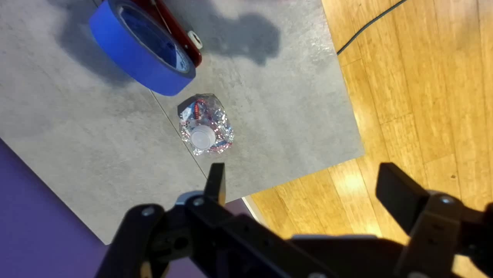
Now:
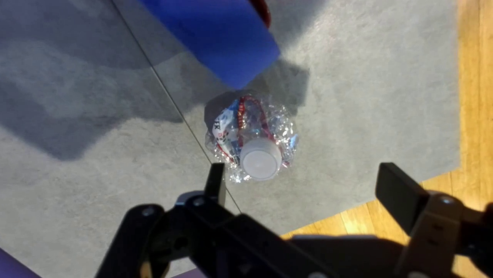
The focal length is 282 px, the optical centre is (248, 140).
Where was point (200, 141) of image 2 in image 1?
[176, 128]
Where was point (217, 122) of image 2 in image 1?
[181, 115]
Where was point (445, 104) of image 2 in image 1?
[340, 108]
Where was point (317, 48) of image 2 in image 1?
[245, 70]
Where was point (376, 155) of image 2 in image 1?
[297, 142]
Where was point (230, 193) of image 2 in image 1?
[198, 165]
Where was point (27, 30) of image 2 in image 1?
[76, 60]
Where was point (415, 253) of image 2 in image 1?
on the gripper
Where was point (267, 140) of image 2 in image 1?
[207, 126]
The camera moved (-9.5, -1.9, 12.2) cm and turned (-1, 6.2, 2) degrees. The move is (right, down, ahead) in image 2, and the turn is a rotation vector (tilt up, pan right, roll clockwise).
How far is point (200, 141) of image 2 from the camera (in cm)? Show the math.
In image 1: (176, 128)
Lens distortion: small
Without the rotation = (176, 128) rotated by (1, -6.2, -2) degrees = (142, 126)
Parallax in x = 142 - 200 = -58 px
Pixels from centre = 142 - 248 = -106 px
Depth = (focal length * move right - pixels from centre * move ahead) / parallax = (282 * (-9.5) - (-106) * 12.2) / (-58) = (-2679 - (-1293.2)) / (-58) = -1385.8 / (-58) = 23.9 cm
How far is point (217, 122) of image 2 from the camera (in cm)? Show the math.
In image 1: (181, 115)
Lens distortion: small
Without the rotation = (181, 115) rotated by (1, -6.2, -2) degrees = (147, 112)
Parallax in x = 147 - 217 = -70 px
Pixels from centre = 147 - 248 = -101 px
Depth = (focal length * move right - pixels from centre * move ahead) / parallax = (282 * (-9.5) - (-101) * 12.2) / (-70) = (-2679 - (-1232.2)) / (-70) = -1446.8 / (-70) = 20.7 cm
